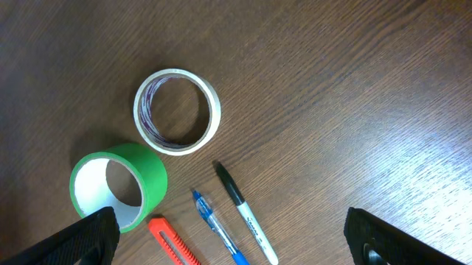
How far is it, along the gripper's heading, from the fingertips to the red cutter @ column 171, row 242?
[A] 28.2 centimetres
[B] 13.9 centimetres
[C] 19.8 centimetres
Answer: [B]
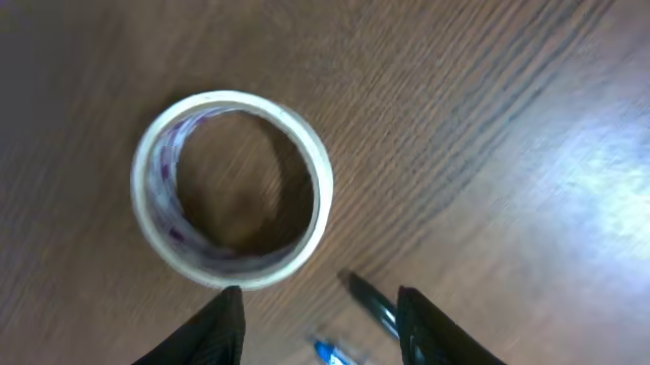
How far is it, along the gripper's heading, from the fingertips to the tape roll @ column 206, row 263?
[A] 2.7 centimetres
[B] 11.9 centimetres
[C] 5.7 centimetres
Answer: [C]
